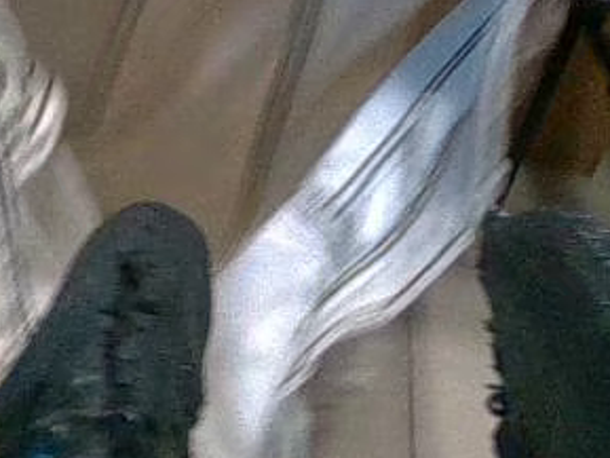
* **estimated 3D distance, the spot at pixel (199, 317) to the spot at pixel (66, 300):** 0.014 m.
* **depth reading for the spot at pixel (79, 298):** 0.074 m.
* **camera-to-spot at pixel (66, 300) distance:** 0.074 m.
* **the spot at pixel (79, 406) depth:** 0.063 m.
* **camera-to-spot at pixel (199, 317) distance:** 0.082 m.
